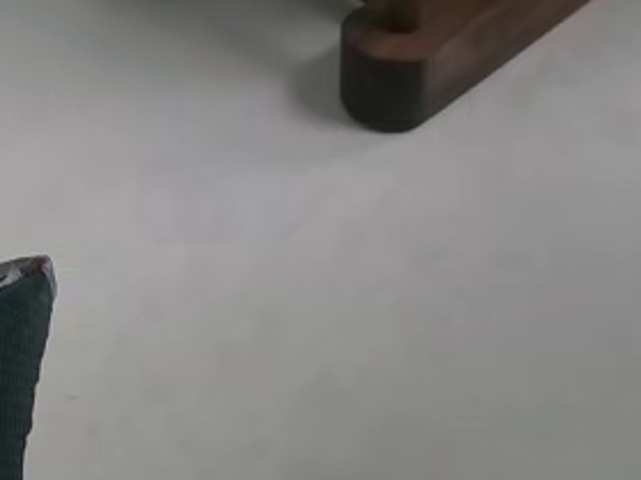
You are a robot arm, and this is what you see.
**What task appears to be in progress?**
Unclear; possibly approaching a wooden object

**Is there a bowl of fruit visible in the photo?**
No, there is no bowl of fruit visible in the photo.

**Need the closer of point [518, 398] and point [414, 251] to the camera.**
Point [518, 398].

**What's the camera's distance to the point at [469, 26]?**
About 8 inches.

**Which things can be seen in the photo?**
The photo shows a pale, plain surface, part of a brown wooden object with a rounded end, and a dark green ribbed item at the left edge.

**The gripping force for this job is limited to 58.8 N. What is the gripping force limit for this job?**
The gripping force limit for this job is 58.8 N.

